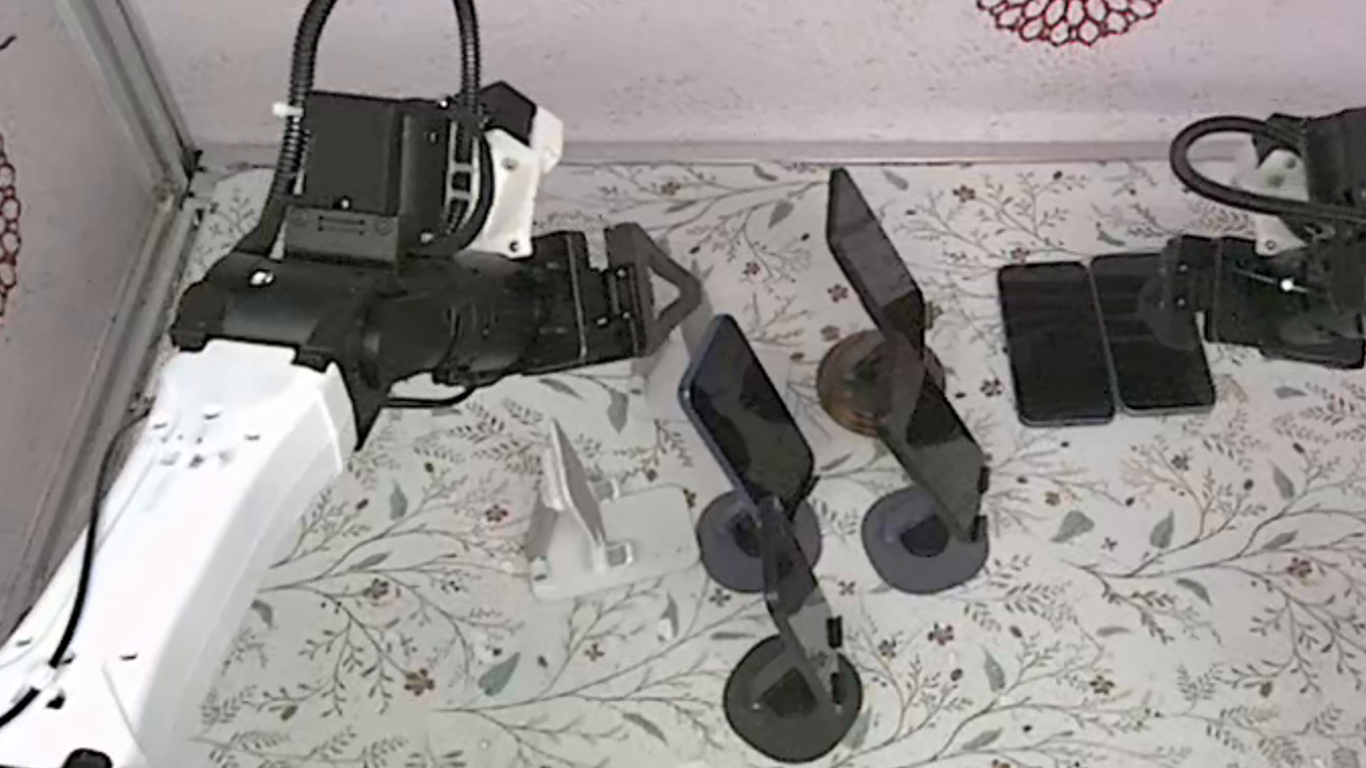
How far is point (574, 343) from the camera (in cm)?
72.4
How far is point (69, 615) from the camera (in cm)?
47.4
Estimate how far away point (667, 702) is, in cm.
93.9
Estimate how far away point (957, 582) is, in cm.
99.1
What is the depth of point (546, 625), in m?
0.974
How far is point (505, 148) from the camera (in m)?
0.756
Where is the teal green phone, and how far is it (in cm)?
(1058, 363), 110.0 cm
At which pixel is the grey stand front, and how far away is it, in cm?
(787, 698), 90.3 cm
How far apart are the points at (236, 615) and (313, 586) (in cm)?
49.2
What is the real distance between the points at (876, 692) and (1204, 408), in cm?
32.3
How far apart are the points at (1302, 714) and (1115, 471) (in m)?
0.202
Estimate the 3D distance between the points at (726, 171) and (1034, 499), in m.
0.383
